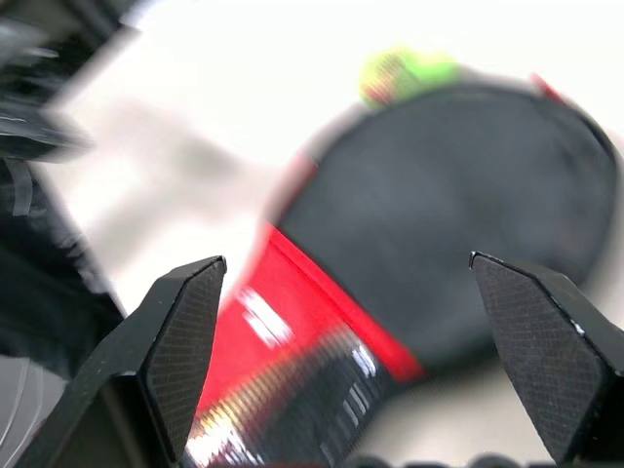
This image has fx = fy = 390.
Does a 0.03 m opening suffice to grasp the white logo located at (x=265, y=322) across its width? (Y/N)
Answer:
Y
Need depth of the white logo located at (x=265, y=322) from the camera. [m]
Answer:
0.209 m
